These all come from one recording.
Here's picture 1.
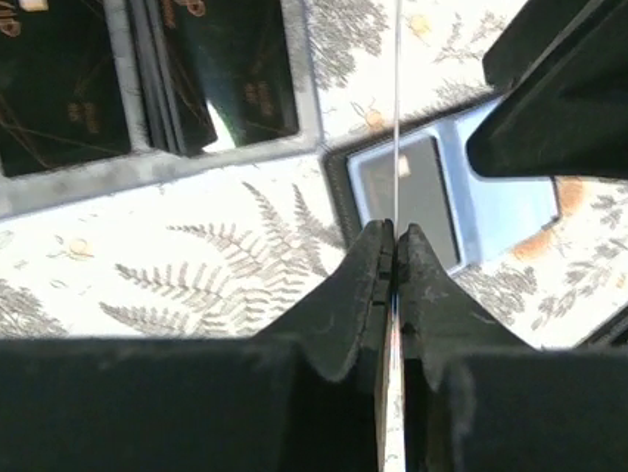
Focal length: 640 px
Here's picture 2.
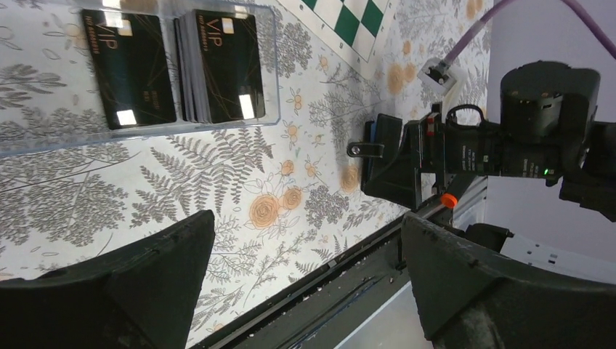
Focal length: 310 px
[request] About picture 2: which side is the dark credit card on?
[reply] left
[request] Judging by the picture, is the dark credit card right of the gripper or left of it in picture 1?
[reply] left
